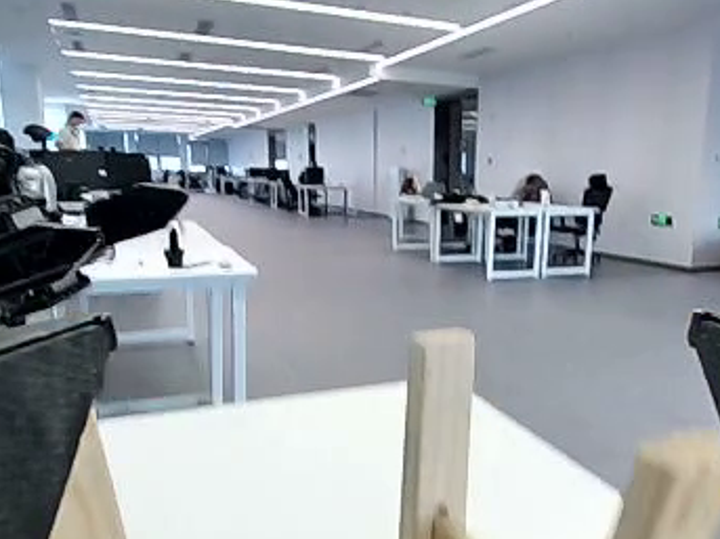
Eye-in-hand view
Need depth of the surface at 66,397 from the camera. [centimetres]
8.7 centimetres.

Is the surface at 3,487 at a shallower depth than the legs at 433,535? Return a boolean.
True

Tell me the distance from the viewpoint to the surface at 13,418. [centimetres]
7.6 centimetres.

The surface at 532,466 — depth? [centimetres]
70.8 centimetres.

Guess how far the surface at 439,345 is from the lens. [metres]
0.275 metres.

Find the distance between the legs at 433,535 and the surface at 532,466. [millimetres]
463 millimetres.

